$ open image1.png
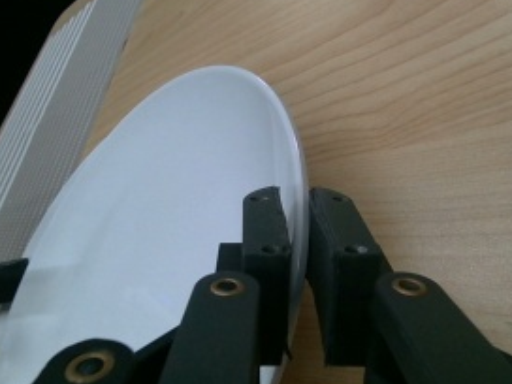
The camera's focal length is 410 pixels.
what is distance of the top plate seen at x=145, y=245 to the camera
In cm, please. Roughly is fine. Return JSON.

{"result_cm": 19}

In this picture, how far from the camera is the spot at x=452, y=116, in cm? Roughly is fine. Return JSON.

{"result_cm": 14}

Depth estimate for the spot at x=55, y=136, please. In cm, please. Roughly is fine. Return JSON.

{"result_cm": 41}

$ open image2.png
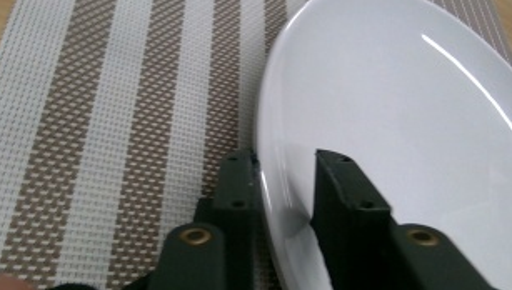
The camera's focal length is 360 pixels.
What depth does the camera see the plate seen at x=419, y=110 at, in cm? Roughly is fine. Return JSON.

{"result_cm": 17}

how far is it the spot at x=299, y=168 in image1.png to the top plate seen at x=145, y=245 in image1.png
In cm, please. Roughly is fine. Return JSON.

{"result_cm": 11}

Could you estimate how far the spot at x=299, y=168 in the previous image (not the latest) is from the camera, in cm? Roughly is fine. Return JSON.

{"result_cm": 10}

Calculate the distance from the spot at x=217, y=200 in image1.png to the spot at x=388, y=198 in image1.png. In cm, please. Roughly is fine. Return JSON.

{"result_cm": 7}

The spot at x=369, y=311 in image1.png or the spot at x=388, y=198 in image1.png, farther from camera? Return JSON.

{"result": "spot at x=388, y=198 in image1.png"}

